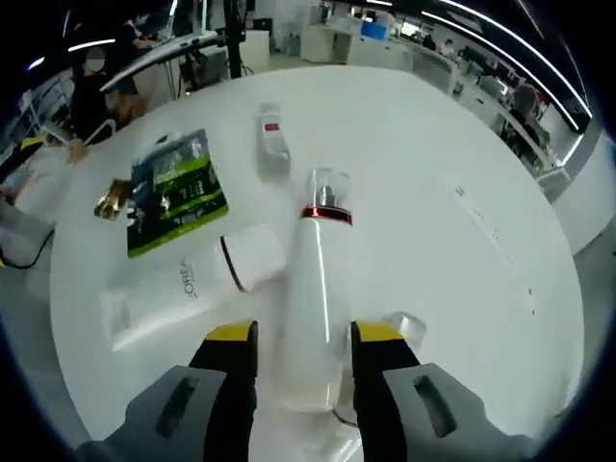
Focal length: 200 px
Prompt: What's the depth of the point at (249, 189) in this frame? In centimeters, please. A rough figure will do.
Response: 19

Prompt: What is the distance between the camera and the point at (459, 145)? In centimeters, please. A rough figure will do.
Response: 29

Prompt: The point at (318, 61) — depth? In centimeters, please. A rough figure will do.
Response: 240

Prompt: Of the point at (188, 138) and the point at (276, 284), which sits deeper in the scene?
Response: point at (188, 138)

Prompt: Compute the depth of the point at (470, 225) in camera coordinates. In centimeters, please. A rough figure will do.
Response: 19

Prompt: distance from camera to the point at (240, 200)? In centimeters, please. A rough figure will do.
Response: 18

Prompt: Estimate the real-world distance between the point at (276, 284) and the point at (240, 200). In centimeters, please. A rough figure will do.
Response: 9

